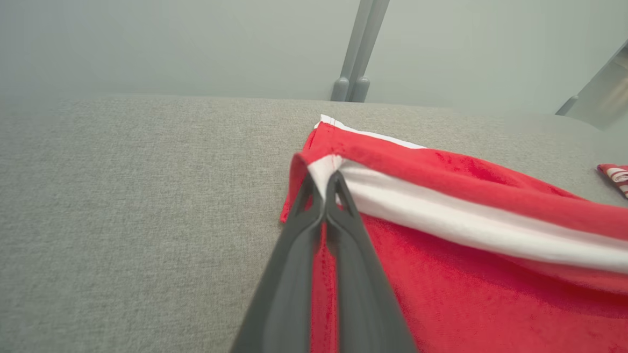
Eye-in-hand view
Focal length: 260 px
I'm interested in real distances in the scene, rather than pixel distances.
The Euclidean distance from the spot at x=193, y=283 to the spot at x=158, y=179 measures 86 mm.
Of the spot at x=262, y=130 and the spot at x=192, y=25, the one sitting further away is the spot at x=192, y=25.
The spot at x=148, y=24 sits 409 mm from the camera.
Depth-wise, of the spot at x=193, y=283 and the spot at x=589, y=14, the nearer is the spot at x=193, y=283.
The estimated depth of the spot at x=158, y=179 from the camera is 196 mm.
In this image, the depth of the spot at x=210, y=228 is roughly 178 mm.
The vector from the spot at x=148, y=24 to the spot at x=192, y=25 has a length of 67 mm.
